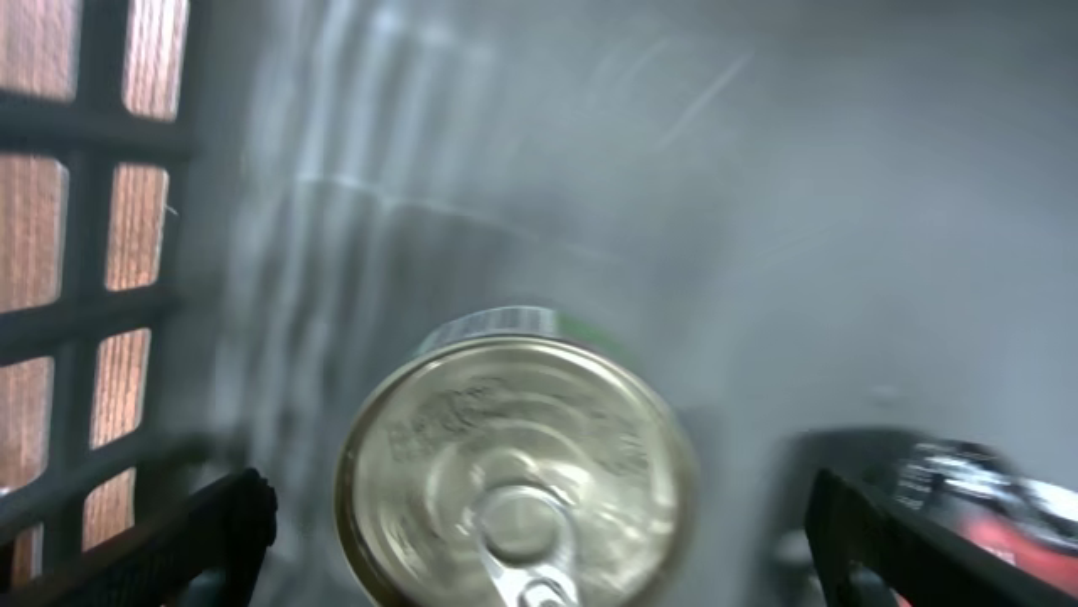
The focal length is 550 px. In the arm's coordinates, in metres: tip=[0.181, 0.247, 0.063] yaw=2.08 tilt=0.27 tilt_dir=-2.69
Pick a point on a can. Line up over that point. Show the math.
Can: at (514, 422)
Spot straight below the gripper: (533, 434)
Offset right in the picture ~ -0.004 m
Offset up in the picture ~ 0.002 m
Picture right, in the arm's axes = (cos(yaw), sin(yaw)) = (cos(2.08), sin(2.08)) = (-0.487, 0.873)
Picture up, in the arm's axes = (-sin(yaw), cos(yaw)) = (-0.873, -0.487)
Move = offset right * picture right + offset up * picture up = -0.004 * (-0.487, 0.873) + 0.002 * (-0.873, -0.487) = (0.000, -0.004) m
Target = tip + move = (0.181, 0.247) + (0.000, -0.004) = (0.181, 0.243) m
Length of the move = sqrt(0.000**2 + (-0.004)**2) = 0.004 m
Lined up before the move (within 0.02 m)? 0.004 < 0.02, so yes
